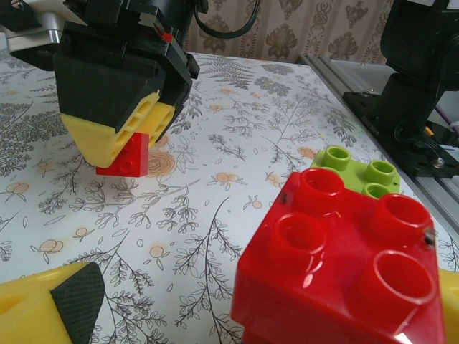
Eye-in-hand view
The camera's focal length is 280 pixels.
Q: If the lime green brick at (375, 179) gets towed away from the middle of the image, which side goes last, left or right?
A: left
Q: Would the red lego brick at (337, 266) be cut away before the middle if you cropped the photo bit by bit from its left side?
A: no
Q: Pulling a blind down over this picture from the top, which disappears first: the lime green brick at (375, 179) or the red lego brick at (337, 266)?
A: the lime green brick
